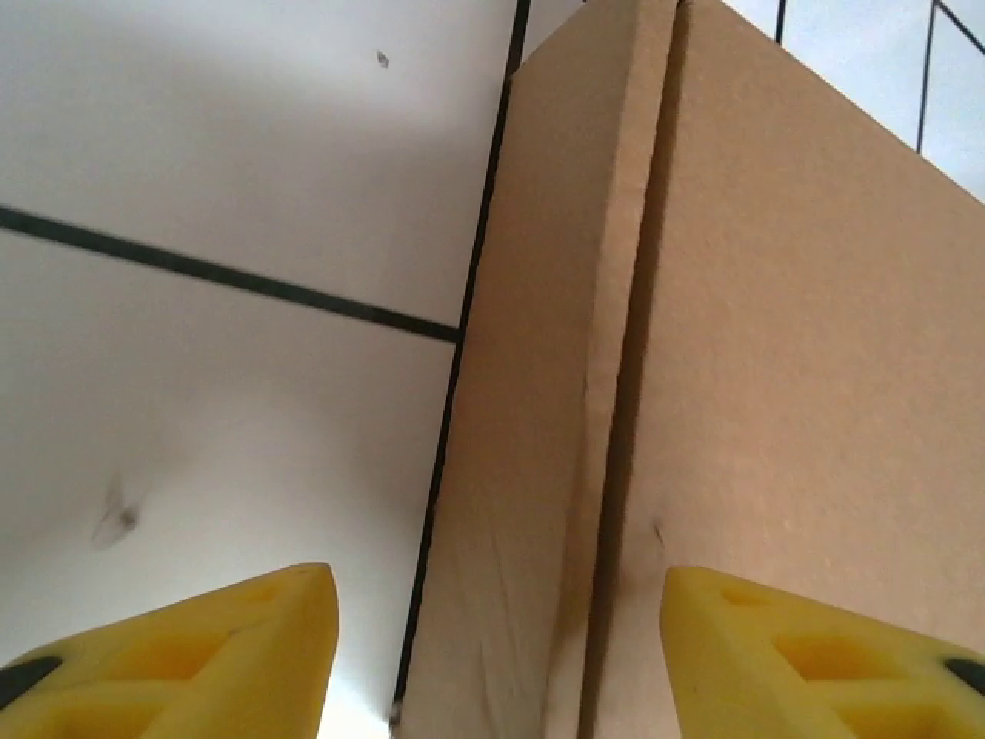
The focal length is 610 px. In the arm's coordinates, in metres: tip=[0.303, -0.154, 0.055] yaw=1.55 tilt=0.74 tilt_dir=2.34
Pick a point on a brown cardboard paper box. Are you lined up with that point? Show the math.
Brown cardboard paper box: pixel (727, 337)
Where the gripper would land, going straight down: (380, 534)
Gap right in the image ~ 0.045 m
Gap up in the image ~ 0.041 m
Image right, in the arm's axes = (cos(yaw), sin(yaw)) = (cos(1.55), sin(1.55)) = (0.021, 1.000)
Image up, in the arm's axes = (-sin(yaw), cos(yaw)) = (-1.000, 0.021)
Move = gap right * image right + gap up * image up = 0.045 * (0.021, 1.000) + 0.041 * (-1.000, 0.021) = (-0.040, 0.046) m
Target = tip + move = (0.303, -0.154) + (-0.040, 0.046) = (0.263, -0.108) m
Length of the move = sqrt((-0.040)**2 + 0.046**2) = 0.061 m
Lined up (within 0.02 m)? 0.061 >= 0.02, so no
